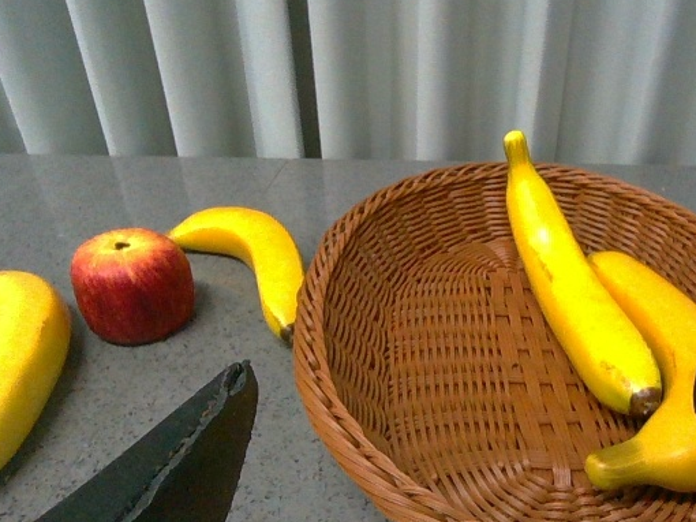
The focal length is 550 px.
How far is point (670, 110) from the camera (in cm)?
63.9
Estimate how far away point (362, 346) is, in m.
0.310
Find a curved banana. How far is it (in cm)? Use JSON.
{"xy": [668, 455], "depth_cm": 22.6}
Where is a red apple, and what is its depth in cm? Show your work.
Pixel: (131, 278)
Edge pixels: (120, 228), (145, 341)
Size in the image = √((145 − 120)² + (341 − 228)²) = 116 px
Physical size ≈ 7.5 cm
Depth = focal length × physical size ÷ size in the image = 550 × 7.5 ÷ 116 = 35.6 cm
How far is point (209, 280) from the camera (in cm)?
41.3
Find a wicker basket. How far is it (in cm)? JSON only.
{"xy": [444, 394], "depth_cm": 29.8}
